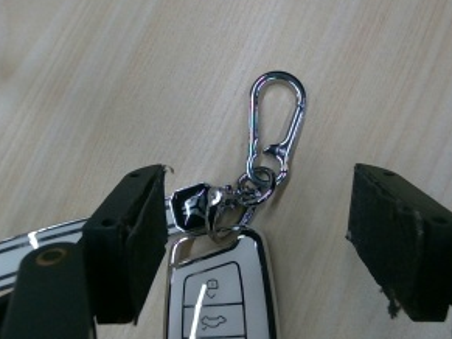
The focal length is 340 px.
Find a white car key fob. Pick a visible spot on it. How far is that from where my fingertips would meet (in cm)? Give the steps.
Where the fingertips would meet: pixel (261, 185), depth ≈ 11.4 cm
White car key fob: pixel (219, 294), depth ≈ 11.1 cm
Forward = object depth - fingertip depth = 11.1 - 11.4 = -0.3 cm
Right of the fingertips ≈ -1.4 cm
Down from the fingertips ≈ 3.6 cm
Straight-line distance = √(forward² + right² + down²) = √((-0.3)² + (-1.4)² + 3.6²) = 3.9 cm
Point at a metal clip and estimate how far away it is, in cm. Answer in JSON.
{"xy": [277, 151], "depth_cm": 12.8}
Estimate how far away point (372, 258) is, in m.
0.087
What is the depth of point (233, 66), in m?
0.139
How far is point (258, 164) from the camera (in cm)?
13.0
